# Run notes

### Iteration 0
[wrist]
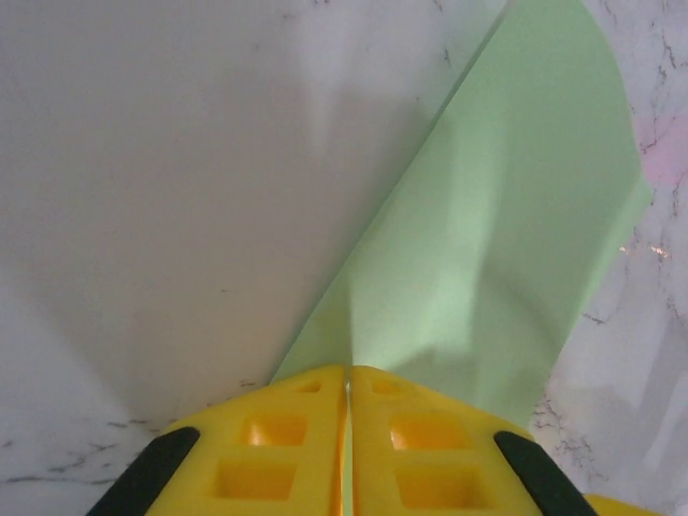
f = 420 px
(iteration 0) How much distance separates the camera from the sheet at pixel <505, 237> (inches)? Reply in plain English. Its depth is about 4.4 in.
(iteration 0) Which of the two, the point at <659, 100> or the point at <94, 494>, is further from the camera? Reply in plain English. Probably the point at <659, 100>.

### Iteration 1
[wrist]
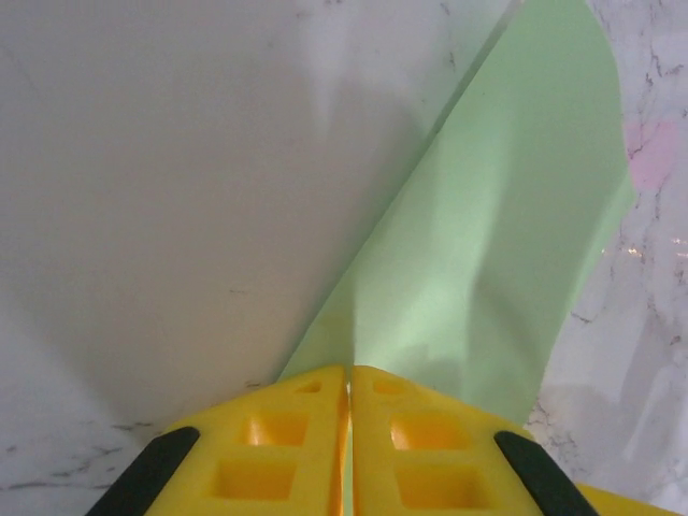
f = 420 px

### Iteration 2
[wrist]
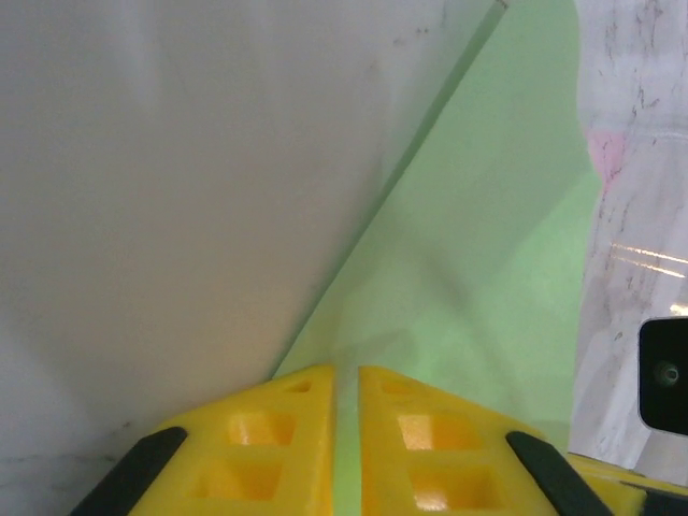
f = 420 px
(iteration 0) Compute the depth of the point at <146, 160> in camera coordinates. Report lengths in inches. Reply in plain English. 2.5 in, roughly.
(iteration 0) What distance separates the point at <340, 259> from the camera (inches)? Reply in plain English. 3.4 in from the camera.
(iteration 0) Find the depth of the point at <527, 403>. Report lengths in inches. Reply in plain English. It's 5.4 in away.
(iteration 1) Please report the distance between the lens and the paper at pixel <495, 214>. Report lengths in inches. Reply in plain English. Depth: 4.4 in.
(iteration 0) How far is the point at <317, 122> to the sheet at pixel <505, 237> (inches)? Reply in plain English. Somewhere around 2.5 in.
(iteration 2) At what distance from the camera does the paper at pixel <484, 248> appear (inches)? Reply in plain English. Estimated at 4.7 in.
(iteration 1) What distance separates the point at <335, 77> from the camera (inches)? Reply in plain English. About 3.0 in.
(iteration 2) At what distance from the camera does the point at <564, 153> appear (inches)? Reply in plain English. That's 5.3 in.
